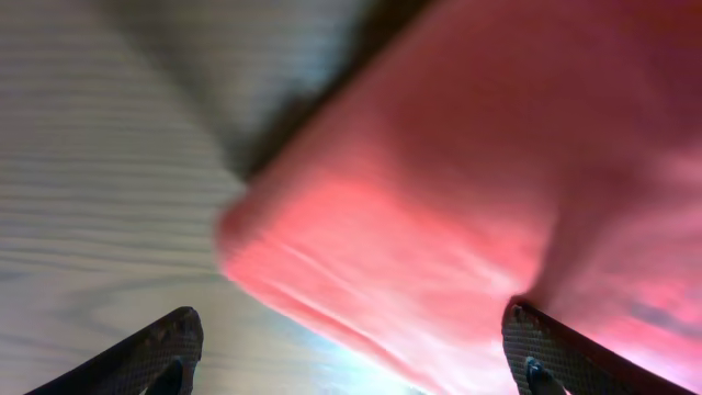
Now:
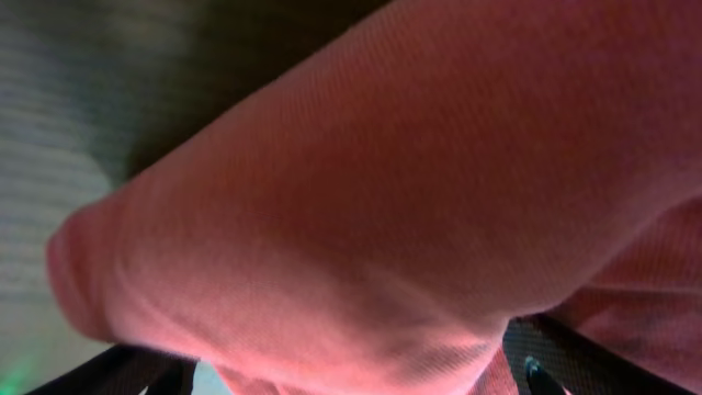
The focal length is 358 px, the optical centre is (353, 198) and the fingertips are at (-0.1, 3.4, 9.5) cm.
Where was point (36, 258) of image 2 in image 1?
[184, 245]
